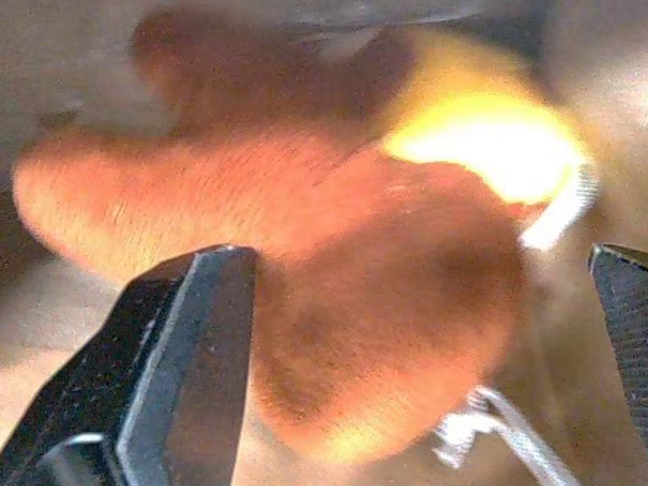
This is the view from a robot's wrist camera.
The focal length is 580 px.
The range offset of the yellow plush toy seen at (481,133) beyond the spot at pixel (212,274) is 65 mm.
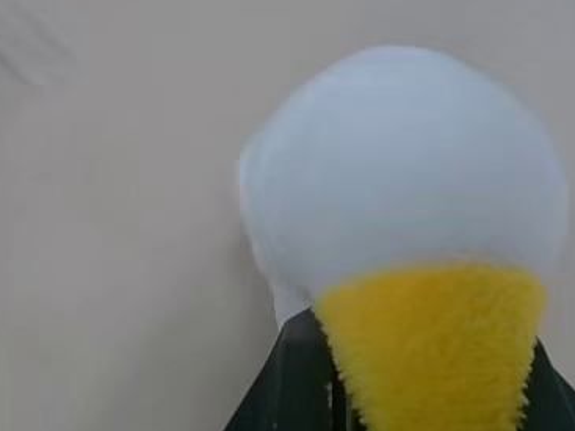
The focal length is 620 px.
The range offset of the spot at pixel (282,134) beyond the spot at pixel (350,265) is 28 mm.
